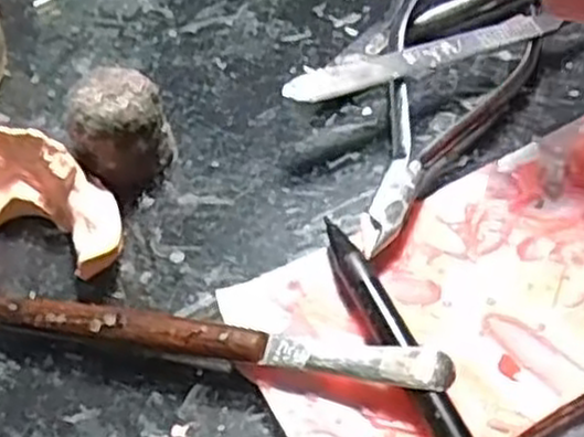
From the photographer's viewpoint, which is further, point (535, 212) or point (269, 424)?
point (535, 212)

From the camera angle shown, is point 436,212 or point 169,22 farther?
point 169,22

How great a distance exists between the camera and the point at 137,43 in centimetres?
32.7

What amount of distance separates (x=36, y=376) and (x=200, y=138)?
0.097 m

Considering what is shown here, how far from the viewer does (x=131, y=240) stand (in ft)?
0.871

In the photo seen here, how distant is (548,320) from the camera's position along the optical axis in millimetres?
230

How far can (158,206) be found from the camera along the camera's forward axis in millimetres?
275

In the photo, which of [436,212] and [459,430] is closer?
[459,430]

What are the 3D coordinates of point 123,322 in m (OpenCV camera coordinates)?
(-0.047, 0.029, 0.236)

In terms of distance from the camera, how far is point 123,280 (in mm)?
258

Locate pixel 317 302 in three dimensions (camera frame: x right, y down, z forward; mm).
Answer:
(7, 24, 242)

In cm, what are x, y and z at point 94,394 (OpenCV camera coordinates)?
(-5.5, 4.9, 23.6)

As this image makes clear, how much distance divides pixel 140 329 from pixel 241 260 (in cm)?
4.1

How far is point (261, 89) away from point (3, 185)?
0.094m

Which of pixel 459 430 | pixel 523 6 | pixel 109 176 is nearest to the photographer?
pixel 459 430

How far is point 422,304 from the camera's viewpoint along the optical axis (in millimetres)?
239

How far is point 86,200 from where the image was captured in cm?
26.4

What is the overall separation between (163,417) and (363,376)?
0.055m

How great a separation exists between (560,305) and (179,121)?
14.2 centimetres

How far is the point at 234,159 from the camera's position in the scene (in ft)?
0.934

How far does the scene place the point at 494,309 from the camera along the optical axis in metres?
0.235

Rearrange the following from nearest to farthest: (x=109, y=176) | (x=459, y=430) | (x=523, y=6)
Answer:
1. (x=459, y=430)
2. (x=109, y=176)
3. (x=523, y=6)
